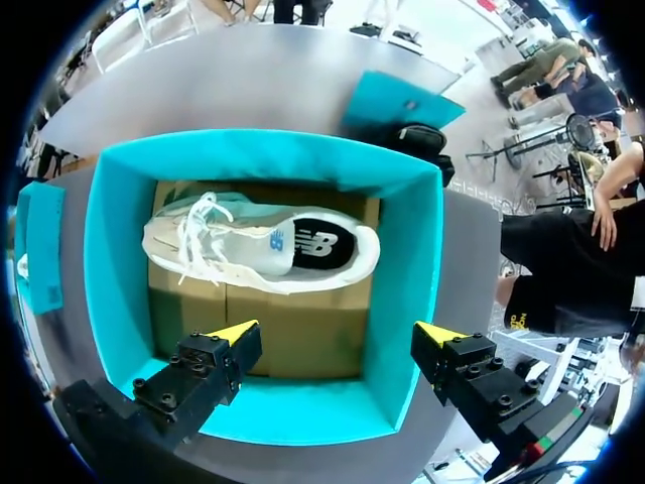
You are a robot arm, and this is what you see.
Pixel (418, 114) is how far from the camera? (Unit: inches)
roughly 26.8 inches
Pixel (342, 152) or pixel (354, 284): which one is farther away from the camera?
pixel (354, 284)
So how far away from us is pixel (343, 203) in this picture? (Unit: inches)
roughly 11.5 inches
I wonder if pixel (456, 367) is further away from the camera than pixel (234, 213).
nope
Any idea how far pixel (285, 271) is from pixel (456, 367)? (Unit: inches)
roughly 6.7 inches
